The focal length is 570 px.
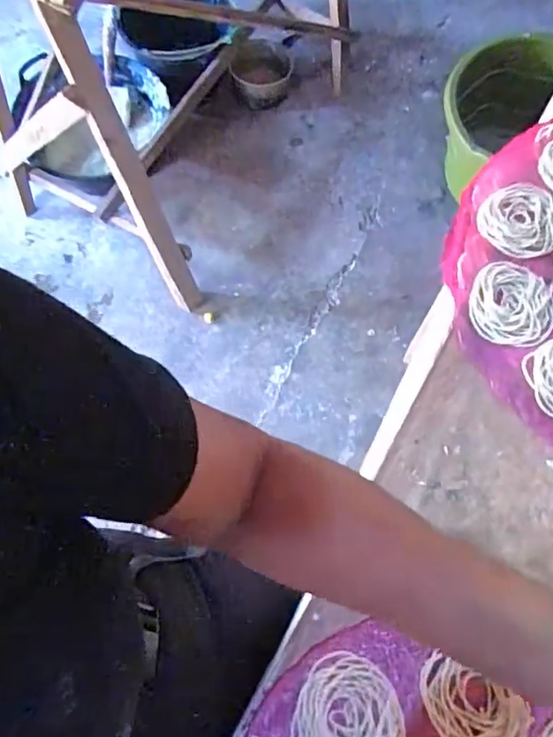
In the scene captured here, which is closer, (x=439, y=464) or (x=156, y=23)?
(x=439, y=464)

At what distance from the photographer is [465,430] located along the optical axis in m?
0.487

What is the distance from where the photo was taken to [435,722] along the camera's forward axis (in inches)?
16.16

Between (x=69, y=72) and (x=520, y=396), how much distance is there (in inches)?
36.35

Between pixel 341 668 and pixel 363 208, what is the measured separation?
1473 mm

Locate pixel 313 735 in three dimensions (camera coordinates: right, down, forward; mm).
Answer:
(26, 252, 408)

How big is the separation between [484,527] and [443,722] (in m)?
0.140

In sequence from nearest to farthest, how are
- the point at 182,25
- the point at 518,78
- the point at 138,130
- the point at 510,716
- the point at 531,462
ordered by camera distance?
the point at 510,716 < the point at 531,462 < the point at 518,78 < the point at 182,25 < the point at 138,130

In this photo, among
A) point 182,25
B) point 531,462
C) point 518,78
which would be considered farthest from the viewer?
point 182,25

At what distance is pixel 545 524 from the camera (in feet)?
1.511

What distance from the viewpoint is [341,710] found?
1.356 ft

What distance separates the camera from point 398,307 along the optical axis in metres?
1.541

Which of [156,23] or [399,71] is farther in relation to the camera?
[399,71]

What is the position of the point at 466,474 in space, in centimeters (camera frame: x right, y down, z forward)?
(15.9, 8.6, 47.6)

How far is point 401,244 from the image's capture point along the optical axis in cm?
160.2

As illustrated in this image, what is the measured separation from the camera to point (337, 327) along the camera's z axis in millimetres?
1548

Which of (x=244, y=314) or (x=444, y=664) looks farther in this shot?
(x=244, y=314)

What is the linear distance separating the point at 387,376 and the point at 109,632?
1.166 m

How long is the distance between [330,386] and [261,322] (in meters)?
0.254

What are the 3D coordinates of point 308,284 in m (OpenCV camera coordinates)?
(0.093, -0.239, 1.608)

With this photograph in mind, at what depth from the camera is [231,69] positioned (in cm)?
168.5

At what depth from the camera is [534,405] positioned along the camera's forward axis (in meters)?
0.487

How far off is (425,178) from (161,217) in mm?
822
